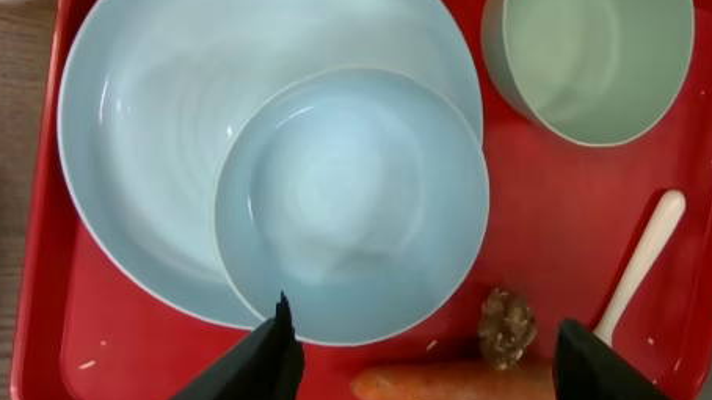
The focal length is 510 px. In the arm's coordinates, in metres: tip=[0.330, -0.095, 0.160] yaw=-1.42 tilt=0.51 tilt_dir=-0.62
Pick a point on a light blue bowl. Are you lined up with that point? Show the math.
Light blue bowl: at (352, 203)
Spot straight below the gripper: (300, 200)
Offset right in the picture ≈ 0.026 m
Offset up in the picture ≈ -0.003 m
Picture right, in the arm's axes = (cos(yaw), sin(yaw)) = (cos(-1.42), sin(-1.42)) = (0.150, -0.989)
Picture up, in the arm's axes = (-sin(yaw), cos(yaw)) = (0.989, 0.150)
Move = offset right · picture right + offset up · picture up = 0.026 · (0.150, -0.989) + (-0.003) · (0.989, 0.150) = (0.001, -0.026) m
New position = tip + move = (0.330, -0.095) + (0.001, -0.026) = (0.331, -0.121) m
Distance to move = √(0.001² + (-0.026)²) = 0.026 m
Lined up (within 0.02 m)? 0.026 ≥ 0.02, so no
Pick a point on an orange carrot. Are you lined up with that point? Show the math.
Orange carrot: at (452, 386)
Spot straight below the gripper: (300, 200)
Offset right in the picture ≈ 0.078 m
Offset up in the picture ≈ -0.106 m
Picture right, in the arm's axes = (cos(yaw), sin(yaw)) = (cos(-1.42), sin(-1.42)) = (0.150, -0.989)
Picture up, in the arm's axes = (-sin(yaw), cos(yaw)) = (0.989, 0.150)
Move = offset right · picture right + offset up · picture up = 0.078 · (0.150, -0.989) + (-0.106) · (0.989, 0.150) = (-0.093, -0.093) m
New position = tip + move = (0.330, -0.095) + (-0.093, -0.093) = (0.237, -0.188) m
Distance to move = √((-0.093)² + (-0.093)²) = 0.132 m
Lined up (within 0.02 m)? 0.132 ≥ 0.02, so no
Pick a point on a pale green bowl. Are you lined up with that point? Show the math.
Pale green bowl: at (592, 24)
Spot straight below the gripper: (300, 200)
Offset right in the picture ≈ 0.174 m
Offset up in the picture ≈ 0.098 m
Picture right, in the arm's axes = (cos(yaw), sin(yaw)) = (cos(-1.42), sin(-1.42)) = (0.150, -0.989)
Picture up, in the arm's axes = (-sin(yaw), cos(yaw)) = (0.989, 0.150)
Move = offset right · picture right + offset up · picture up = 0.174 · (0.150, -0.989) + 0.098 · (0.989, 0.150) = (0.123, -0.157) m
New position = tip + move = (0.330, -0.095) + (0.123, -0.157) = (0.453, -0.252) m
Distance to move = √(0.123² + (-0.157)²) = 0.199 m
Lined up (within 0.02 m)? 0.199 ≥ 0.02, so no
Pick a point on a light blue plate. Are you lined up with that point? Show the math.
Light blue plate: at (160, 85)
Spot straight below the gripper: (300, 200)
Offset right in the picture ≈ -0.060 m
Offset up in the picture ≈ 0.055 m
Picture right, in the arm's axes = (cos(yaw), sin(yaw)) = (cos(-1.42), sin(-1.42)) = (0.150, -0.989)
Picture up, in the arm's axes = (-sin(yaw), cos(yaw)) = (0.989, 0.150)
Move = offset right · picture right + offset up · picture up = -0.060 · (0.150, -0.989) + 0.055 · (0.989, 0.150) = (0.045, 0.068) m
New position = tip + move = (0.330, -0.095) + (0.045, 0.068) = (0.375, -0.027) m
Distance to move = √(0.045² + 0.068²) = 0.082 m
Lined up (within 0.02 m)? 0.082 ≥ 0.02, so no
